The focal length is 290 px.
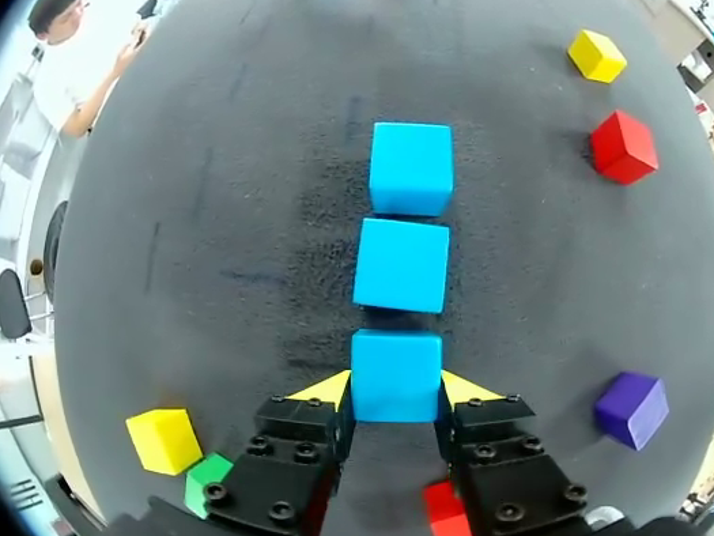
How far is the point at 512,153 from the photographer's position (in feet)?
0.407

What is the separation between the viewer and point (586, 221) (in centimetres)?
11.4

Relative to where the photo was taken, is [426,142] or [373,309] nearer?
[426,142]

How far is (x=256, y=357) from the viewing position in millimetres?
127

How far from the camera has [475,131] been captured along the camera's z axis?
12.8 cm

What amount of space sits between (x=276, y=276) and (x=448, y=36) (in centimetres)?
18.6

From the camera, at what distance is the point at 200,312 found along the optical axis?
5.24 inches

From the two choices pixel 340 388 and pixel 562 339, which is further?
pixel 562 339

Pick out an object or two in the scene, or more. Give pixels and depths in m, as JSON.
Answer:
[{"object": "end blue cube", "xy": [395, 374], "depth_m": 0.088}]

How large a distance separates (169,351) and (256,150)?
0.122m

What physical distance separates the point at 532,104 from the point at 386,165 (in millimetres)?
112

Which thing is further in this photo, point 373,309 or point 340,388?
point 373,309

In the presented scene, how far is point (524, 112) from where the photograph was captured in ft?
0.413

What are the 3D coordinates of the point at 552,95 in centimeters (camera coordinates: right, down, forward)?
(12.0, -11.1, 12.5)

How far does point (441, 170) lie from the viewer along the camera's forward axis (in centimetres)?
9.7

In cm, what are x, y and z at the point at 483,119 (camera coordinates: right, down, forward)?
(6.6, -8.1, 12.8)

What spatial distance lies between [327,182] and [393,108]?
55mm

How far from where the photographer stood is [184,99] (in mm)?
157
